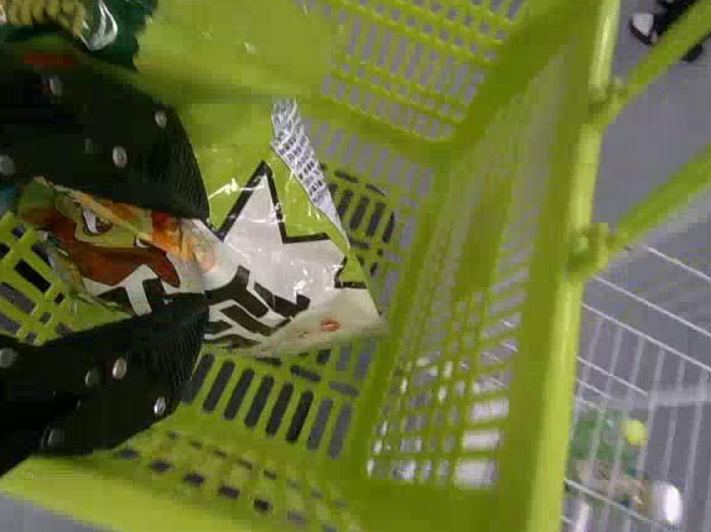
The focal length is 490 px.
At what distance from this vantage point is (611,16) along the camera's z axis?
0.827ft

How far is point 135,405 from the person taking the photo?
5.18 inches

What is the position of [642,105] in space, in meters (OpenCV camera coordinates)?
(0.949, -0.533, 1.558)

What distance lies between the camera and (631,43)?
1.616 m

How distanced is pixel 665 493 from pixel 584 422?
12.5 cm

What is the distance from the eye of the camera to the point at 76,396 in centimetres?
11.8

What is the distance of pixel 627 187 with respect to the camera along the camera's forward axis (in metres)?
1.434

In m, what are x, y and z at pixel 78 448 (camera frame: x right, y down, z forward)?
(-0.064, 0.042, 0.115)

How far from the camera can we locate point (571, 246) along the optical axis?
19.5 centimetres

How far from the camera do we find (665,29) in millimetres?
1636

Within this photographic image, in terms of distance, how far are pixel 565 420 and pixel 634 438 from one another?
503 millimetres

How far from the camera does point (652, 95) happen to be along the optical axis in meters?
1.580

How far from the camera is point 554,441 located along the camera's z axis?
17.0 cm

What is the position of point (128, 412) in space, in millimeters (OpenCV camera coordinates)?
(-59, 38, 129)

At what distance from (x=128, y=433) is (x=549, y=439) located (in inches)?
5.33
